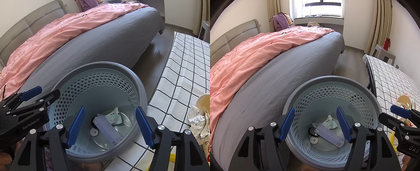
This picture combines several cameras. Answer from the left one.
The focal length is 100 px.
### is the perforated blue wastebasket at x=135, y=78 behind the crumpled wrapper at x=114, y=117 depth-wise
No.

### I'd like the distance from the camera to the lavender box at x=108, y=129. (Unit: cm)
The camera is 35.9 cm from the lavender box at x=108, y=129.

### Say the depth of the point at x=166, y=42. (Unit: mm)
Maybe 1045 mm.

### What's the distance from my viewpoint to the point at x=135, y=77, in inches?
About 8.3 in.

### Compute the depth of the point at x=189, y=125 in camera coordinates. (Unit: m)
Roughly 0.127 m.

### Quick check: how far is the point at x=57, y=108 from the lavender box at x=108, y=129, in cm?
Around 21.0 cm, point to point.

